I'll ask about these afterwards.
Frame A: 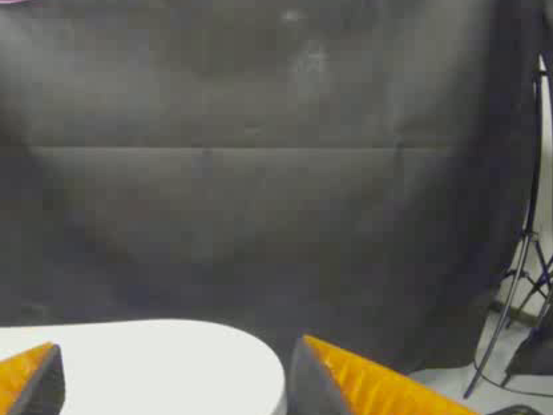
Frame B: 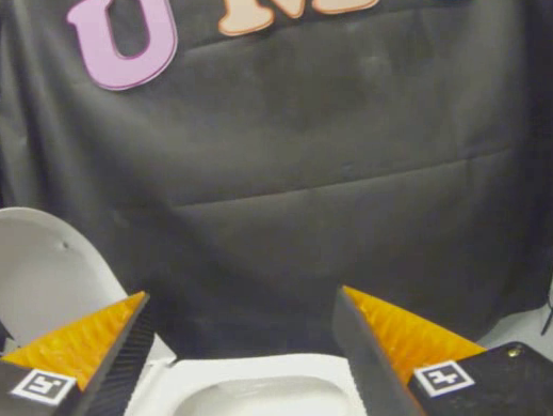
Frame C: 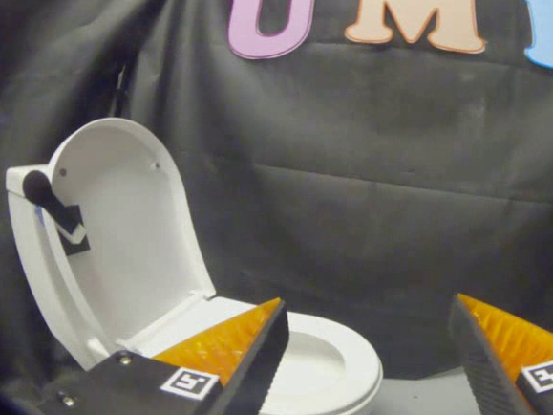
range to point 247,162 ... 33 inches
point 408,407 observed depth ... 23 inches
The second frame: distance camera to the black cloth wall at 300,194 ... 28 inches
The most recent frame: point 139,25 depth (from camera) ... 30 inches
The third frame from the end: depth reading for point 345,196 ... 30 inches
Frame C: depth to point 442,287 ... 27 inches
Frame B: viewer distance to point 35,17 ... 26 inches
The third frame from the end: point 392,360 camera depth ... 34 inches
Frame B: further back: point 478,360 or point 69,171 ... Point 69,171
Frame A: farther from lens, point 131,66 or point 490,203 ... Point 490,203
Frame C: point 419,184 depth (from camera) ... 26 inches
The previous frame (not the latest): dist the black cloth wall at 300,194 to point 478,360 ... 25 inches
